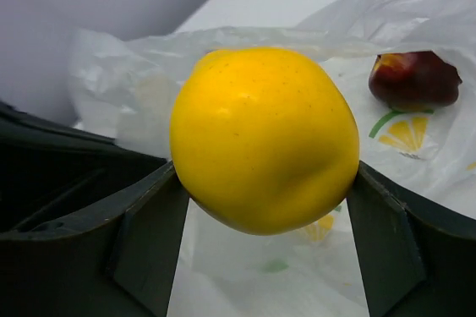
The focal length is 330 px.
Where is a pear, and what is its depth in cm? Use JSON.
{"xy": [262, 137], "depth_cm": 9.7}
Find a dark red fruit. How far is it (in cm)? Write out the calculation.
Location: (414, 78)
Opposite edges: (368, 84), (460, 78)
Apparent span = sqrt((460 - 368)^2 + (84 - 78)^2) = 92 px
Physical span ≈ 8.9 cm
Distance from the camera = focal length * physical span / apparent span = 330 * 8.9 / 92 = 31.9 cm
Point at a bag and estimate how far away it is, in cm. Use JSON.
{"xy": [473, 154], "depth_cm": 31.5}
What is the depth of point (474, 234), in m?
0.065
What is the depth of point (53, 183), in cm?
15.0
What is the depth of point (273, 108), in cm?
9.7
